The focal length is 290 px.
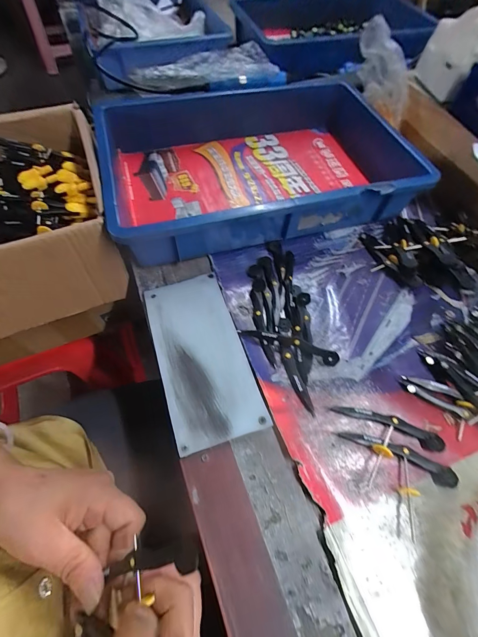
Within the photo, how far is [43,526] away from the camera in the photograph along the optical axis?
20.4 cm

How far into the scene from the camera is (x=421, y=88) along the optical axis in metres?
0.444

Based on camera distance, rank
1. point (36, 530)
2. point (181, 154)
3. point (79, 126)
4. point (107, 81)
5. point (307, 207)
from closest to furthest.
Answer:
point (36, 530) < point (307, 207) < point (79, 126) < point (181, 154) < point (107, 81)

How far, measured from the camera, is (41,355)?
1.708ft

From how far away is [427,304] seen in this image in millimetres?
380

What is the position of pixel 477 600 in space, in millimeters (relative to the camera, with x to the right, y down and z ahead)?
(172, 204, 212)

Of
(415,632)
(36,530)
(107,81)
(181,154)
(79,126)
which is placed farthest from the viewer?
(107,81)

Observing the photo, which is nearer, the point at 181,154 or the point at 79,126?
the point at 79,126

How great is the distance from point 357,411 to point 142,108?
0.512 metres

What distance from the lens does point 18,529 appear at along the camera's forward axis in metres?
0.201

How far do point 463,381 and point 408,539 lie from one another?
0.540ft

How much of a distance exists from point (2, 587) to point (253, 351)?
0.269 m

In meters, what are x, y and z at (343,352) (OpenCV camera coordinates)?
(0.121, 0.040, 0.339)

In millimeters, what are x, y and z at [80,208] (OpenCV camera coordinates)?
(-214, -148, 394)

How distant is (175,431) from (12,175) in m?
0.440

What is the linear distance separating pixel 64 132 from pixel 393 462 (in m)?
0.647

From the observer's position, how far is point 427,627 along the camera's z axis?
231 mm

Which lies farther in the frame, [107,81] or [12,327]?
[107,81]

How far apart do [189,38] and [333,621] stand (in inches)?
34.14

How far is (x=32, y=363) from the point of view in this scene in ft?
1.715

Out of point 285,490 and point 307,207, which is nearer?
point 285,490

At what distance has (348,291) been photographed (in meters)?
0.387

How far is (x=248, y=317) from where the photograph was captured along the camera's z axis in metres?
0.361
